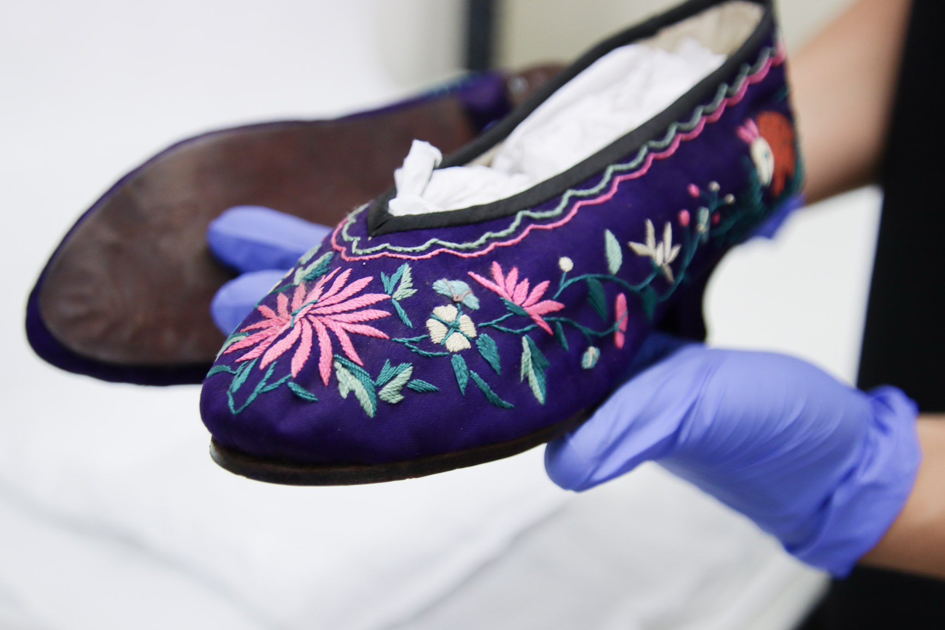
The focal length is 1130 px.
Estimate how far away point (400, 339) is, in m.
0.284
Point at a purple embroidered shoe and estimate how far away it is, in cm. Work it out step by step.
Pixel: (185, 187)
Endpoints: (30, 342), (552, 66)
Apparent size = √((552 - 30)² + (342 - 66)²) = 590 px
Physical size ≈ 20.4 cm
Distance = focal length × physical size / apparent size = 1130 × 20.4 / 590 = 39.1 cm
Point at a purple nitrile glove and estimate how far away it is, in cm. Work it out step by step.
Pixel: (758, 444)
Endpoints: (599, 410), (914, 478)
Apparent size = √((914 - 599)² + (478 - 410)²) = 322 px
Physical size ≈ 9.8 cm
Distance = focal length × physical size / apparent size = 1130 × 9.8 / 322 = 34.4 cm
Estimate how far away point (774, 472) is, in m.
0.345
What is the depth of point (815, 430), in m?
0.338
